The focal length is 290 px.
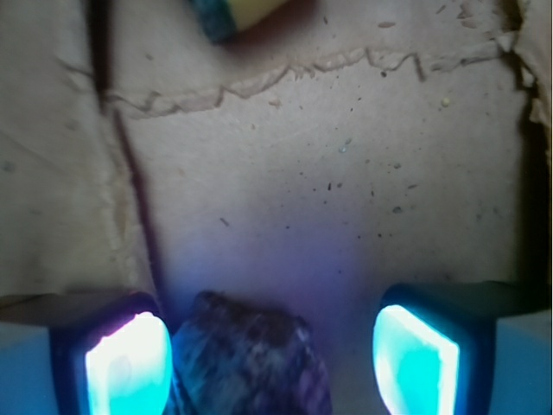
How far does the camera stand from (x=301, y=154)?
74mm

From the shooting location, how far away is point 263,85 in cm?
7.3

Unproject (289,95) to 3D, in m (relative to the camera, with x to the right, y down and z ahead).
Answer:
(0.007, -0.030, 0.073)

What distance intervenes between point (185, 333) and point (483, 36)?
0.110 m

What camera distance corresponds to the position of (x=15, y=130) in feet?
0.233

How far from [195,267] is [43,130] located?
55 millimetres

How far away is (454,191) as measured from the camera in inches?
2.86

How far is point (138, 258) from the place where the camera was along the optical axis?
3.03 inches

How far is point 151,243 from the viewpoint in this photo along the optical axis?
0.078 meters

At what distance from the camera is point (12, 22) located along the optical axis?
66 millimetres

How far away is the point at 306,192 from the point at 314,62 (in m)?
0.033

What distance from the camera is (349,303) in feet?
0.250

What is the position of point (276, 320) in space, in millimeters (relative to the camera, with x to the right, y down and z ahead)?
(4, 28, 73)

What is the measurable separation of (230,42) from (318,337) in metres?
0.082

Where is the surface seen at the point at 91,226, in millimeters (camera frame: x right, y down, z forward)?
(-46, 4, 75)

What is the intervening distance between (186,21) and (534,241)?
11.1cm

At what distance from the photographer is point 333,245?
0.248ft

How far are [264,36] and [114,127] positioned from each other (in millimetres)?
45
